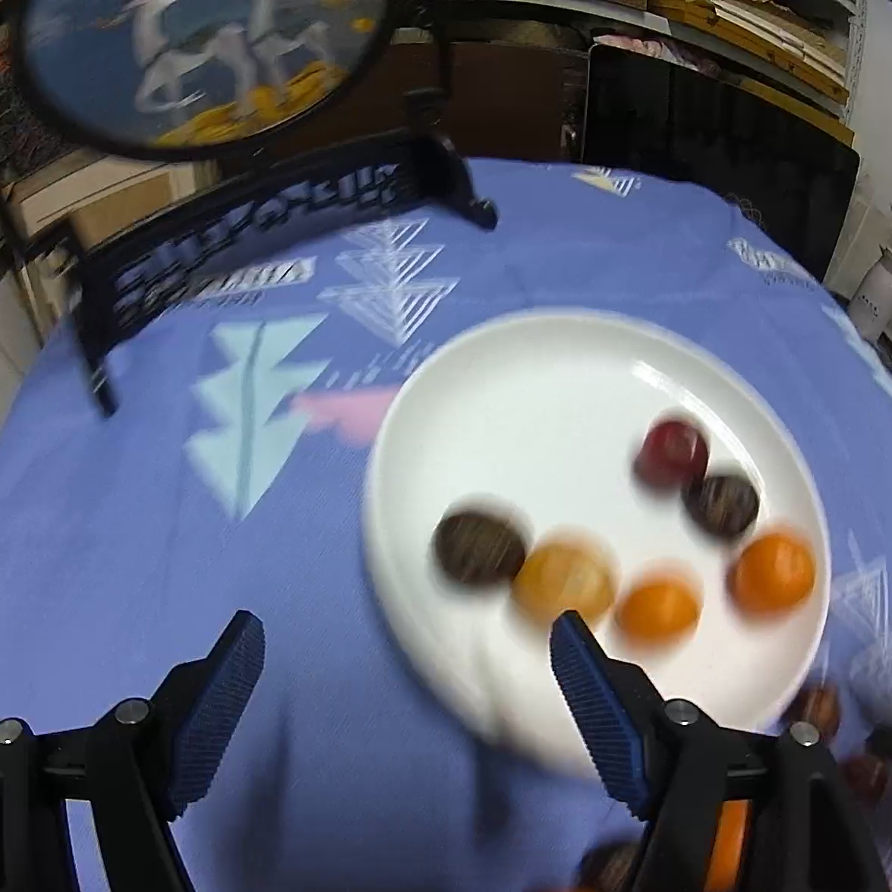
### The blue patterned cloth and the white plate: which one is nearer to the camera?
blue patterned cloth

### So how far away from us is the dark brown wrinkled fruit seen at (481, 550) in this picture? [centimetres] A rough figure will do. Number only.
19

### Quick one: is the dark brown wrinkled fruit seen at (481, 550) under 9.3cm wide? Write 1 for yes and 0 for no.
1

